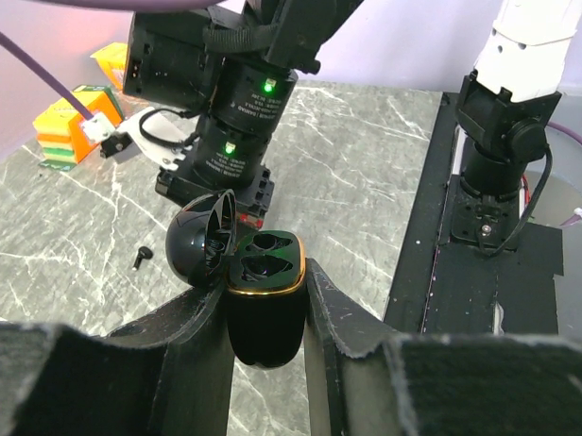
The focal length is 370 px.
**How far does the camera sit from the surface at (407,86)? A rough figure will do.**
~713 mm

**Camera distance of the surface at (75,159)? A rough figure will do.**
~615 mm

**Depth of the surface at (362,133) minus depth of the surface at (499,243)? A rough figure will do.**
~184 mm

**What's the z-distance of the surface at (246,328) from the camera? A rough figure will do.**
~109 mm

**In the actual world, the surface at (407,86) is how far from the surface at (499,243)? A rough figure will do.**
~418 mm

